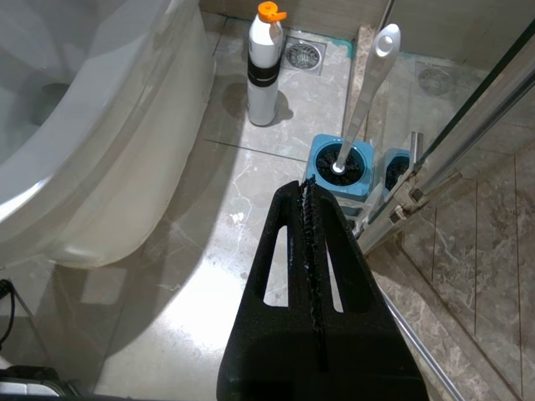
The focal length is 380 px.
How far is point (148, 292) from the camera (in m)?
0.653
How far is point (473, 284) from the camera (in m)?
0.641
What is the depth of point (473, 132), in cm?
30.7
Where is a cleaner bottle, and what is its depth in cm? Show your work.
Location: (263, 65)
Edge pixels: (247, 62), (280, 64)
Size in pixels = √((280 − 247)² + (64 − 62)²) = 33 px
Real size ≈ 5.6 cm
Depth = focal length × real size / size in pixels = 380 × 5.6 / 33 = 64.5 cm
